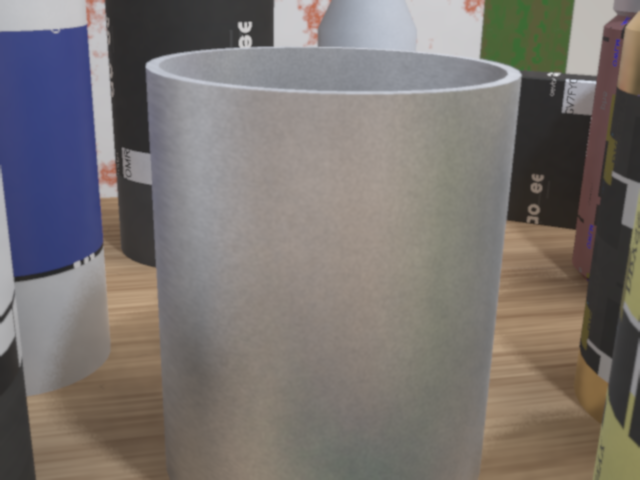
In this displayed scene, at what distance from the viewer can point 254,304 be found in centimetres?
17.1

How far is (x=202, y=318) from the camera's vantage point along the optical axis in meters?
0.18

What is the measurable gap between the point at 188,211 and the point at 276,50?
7.9 centimetres

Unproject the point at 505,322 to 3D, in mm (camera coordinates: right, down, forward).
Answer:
(75, 33, 317)

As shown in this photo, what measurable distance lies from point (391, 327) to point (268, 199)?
0.04 meters

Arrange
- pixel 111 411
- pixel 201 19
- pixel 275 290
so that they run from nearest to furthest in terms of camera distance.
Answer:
pixel 275 290 → pixel 111 411 → pixel 201 19

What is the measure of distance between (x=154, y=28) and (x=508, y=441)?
0.705 ft

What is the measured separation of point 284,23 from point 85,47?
572mm

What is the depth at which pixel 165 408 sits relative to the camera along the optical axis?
0.21 meters

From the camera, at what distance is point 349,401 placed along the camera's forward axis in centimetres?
17.6

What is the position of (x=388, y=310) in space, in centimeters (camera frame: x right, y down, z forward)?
(1.5, 1.5, 17.0)

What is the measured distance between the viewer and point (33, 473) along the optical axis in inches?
8.10

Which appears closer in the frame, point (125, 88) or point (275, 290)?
point (275, 290)

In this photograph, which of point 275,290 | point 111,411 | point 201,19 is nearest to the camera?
point 275,290

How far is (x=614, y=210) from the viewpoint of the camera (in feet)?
0.77

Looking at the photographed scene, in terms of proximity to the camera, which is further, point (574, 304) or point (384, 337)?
point (574, 304)

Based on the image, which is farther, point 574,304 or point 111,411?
point 574,304

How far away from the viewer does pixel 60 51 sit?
0.766 ft

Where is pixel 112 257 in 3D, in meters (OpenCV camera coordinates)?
(-0.099, 0.008, 0.377)

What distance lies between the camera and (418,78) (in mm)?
231

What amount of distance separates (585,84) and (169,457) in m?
0.30

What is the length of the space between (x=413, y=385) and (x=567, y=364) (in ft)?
0.41

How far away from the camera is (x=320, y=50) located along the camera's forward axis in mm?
236
